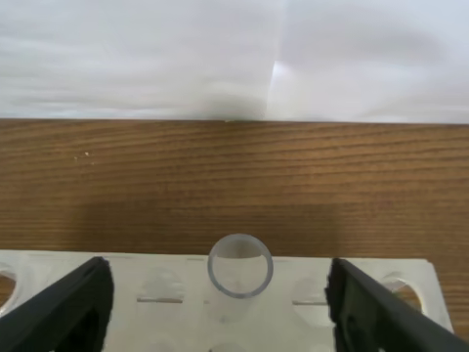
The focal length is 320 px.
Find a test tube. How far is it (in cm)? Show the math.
Location: (240, 267)
Endpoints: (210, 279), (272, 275)
Apparent span = √((272 − 210)² + (279 − 275)²) = 62 px
Physical span ≈ 2.4 cm
Depth = focal length × physical span ÷ apparent span = 320 × 2.4 ÷ 62 = 12.4 cm
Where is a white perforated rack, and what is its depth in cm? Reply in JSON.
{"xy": [164, 322], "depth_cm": 11.5}
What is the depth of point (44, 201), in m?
0.243
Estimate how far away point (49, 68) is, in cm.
24.1
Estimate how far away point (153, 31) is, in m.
0.211
